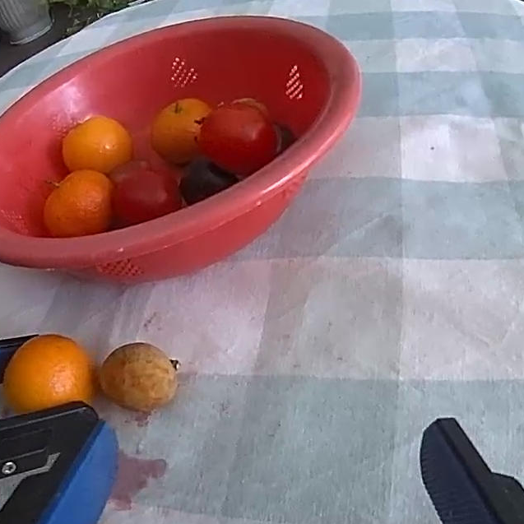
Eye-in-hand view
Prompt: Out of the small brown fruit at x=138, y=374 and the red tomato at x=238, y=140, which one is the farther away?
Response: The red tomato.

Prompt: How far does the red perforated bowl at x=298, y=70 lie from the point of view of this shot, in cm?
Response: 24.2 cm.

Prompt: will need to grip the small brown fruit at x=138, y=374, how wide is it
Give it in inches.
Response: 1.1 in.

